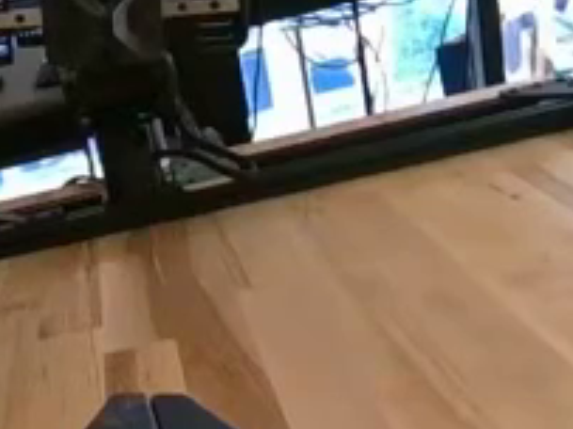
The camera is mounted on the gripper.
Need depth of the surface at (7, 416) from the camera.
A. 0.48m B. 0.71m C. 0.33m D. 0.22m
A.
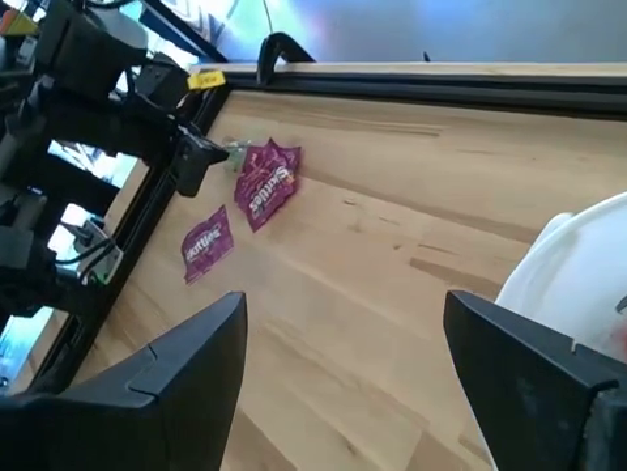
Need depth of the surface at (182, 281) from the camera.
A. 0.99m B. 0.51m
B.
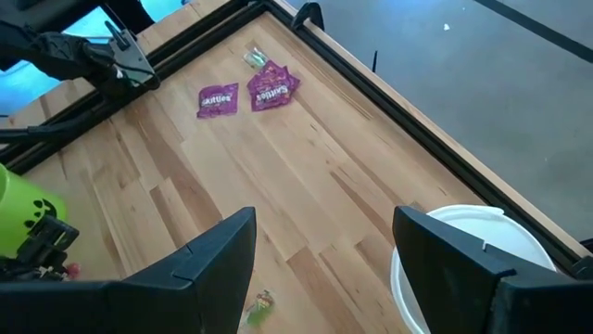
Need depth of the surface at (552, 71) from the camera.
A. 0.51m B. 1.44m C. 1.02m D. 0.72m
B.
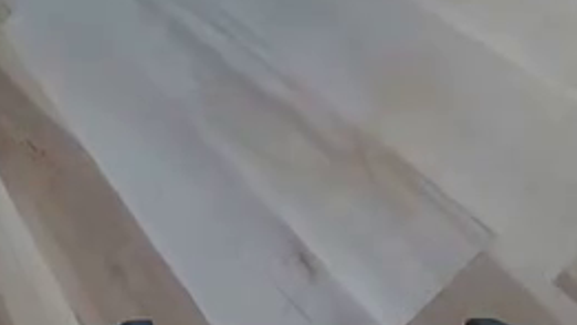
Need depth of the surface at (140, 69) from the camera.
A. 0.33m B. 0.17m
A.
